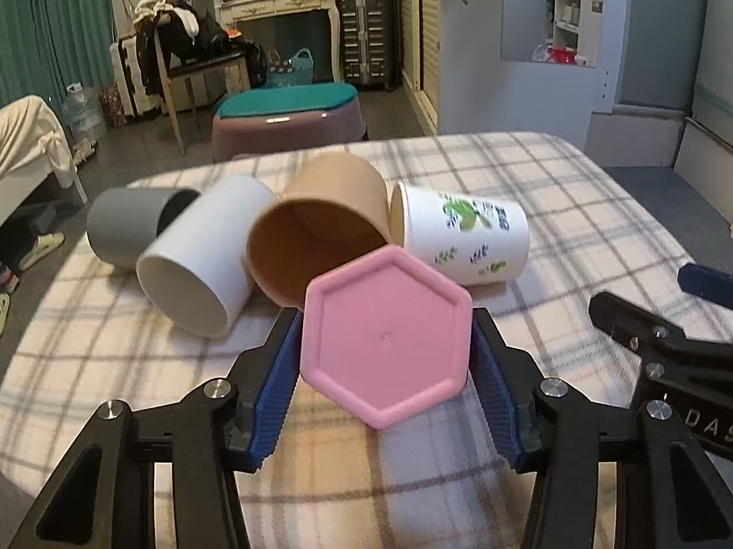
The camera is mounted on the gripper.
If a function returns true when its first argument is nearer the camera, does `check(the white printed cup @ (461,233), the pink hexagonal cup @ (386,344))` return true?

no

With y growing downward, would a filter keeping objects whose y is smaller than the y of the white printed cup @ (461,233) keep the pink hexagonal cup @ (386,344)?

no

